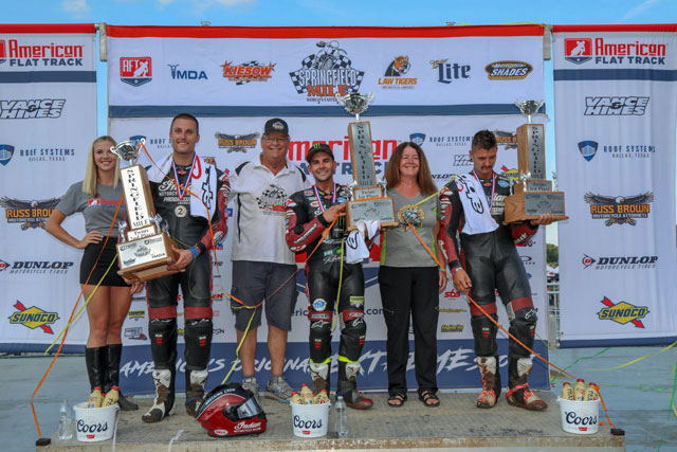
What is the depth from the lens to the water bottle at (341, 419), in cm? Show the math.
Edges: (338, 395), (341, 438)
Real span parallel to the image plane: about 25.0 cm
Span in pixels = sqrt((341 - 338)^2 + (438 - 395)^2) = 43 px
Focal length: about 550 px
Distance = focal length * real span / span in pixels = 550 * 25.0 / 43 = 319.8 cm
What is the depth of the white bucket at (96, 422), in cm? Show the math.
Edges: (74, 420), (116, 420)
Real span parallel to the image plane: about 24.3 cm
Span in pixels = 116 - 74 = 42 px
Distance = focal length * real span / span in pixels = 550 * 24.3 / 42 = 318.2 cm
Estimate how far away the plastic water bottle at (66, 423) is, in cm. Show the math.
Edges: (66, 401), (66, 440)
Real span parallel to the image plane: about 23.3 cm
Span in pixels = 440 - 401 = 39 px
Distance = focal length * real span / span in pixels = 550 * 23.3 / 39 = 328.6 cm
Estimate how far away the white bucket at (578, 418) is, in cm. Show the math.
Edges: (560, 416), (599, 416)
Real span parallel to the image plane: about 23.2 cm
Span in pixels = 599 - 560 = 39 px
Distance = focal length * real span / span in pixels = 550 * 23.2 / 39 = 327.2 cm
